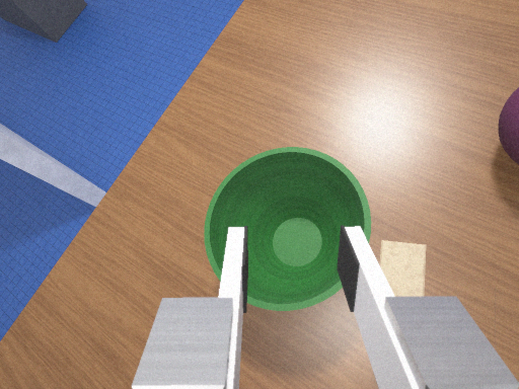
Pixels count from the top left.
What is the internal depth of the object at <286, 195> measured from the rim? 42 millimeters
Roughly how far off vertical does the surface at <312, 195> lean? 38 deg
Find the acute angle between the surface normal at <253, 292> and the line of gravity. 67 deg
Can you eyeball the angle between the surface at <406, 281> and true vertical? 90 deg
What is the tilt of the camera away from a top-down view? 27 deg
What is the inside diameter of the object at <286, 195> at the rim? 86 millimeters
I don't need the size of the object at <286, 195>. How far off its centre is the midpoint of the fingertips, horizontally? 41 millimeters
